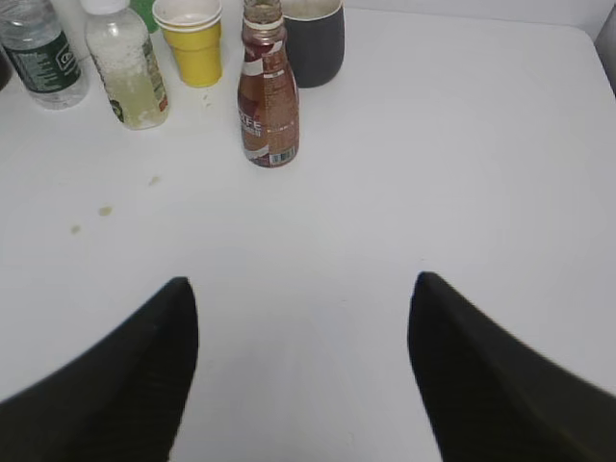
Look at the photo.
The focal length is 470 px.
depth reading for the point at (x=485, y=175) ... 45.9 cm
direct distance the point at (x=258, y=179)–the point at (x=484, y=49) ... 34.3 cm
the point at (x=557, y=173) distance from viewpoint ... 46.2 cm
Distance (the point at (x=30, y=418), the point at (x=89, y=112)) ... 50.9 cm
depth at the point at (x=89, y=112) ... 51.1 cm
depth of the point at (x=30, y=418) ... 6.4 cm
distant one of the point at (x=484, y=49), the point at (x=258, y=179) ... the point at (x=484, y=49)
